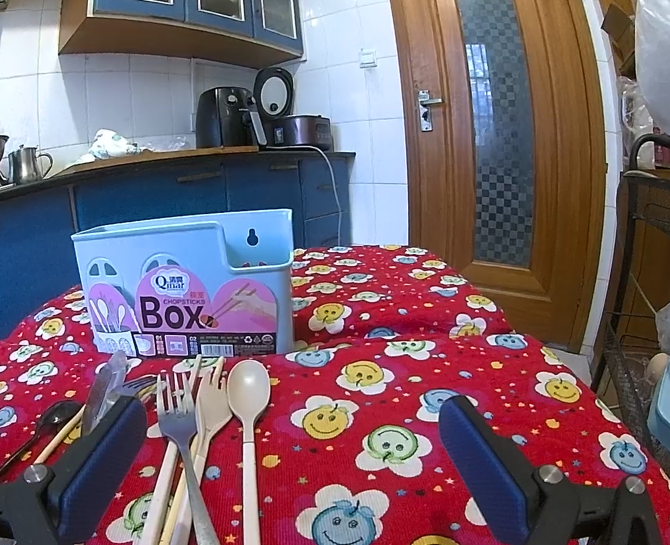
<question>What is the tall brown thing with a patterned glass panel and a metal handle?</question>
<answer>It is a wooden door.</answer>
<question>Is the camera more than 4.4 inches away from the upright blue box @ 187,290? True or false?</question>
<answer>true</answer>
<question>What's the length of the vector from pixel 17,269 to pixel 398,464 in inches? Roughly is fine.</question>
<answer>30</answer>
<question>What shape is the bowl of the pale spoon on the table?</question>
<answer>It is a rounded oval.</answer>
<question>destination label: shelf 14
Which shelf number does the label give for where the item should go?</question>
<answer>Shelf 14</answer>
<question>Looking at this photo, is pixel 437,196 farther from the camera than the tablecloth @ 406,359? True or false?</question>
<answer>true</answer>
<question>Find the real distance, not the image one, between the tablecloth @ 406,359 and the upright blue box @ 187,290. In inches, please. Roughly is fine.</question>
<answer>7</answer>
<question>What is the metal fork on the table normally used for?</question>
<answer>Picking up and eating food</answer>
